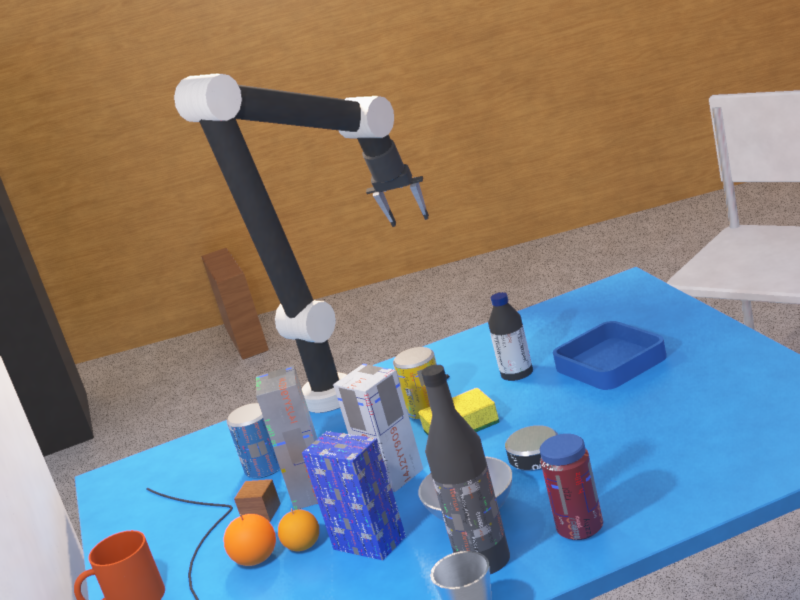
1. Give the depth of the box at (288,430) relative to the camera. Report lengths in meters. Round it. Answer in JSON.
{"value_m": 1.8}
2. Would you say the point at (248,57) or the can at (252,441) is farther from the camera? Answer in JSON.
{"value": "point at (248,57)"}
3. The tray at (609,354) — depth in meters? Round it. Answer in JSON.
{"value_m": 2.1}
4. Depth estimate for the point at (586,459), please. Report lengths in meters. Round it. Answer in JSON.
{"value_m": 1.5}
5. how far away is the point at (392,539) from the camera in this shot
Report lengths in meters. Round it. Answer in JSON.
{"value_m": 1.7}
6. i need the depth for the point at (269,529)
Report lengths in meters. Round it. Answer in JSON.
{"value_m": 1.7}
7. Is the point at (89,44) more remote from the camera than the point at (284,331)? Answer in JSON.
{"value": true}
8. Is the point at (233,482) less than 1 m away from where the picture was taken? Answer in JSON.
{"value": false}
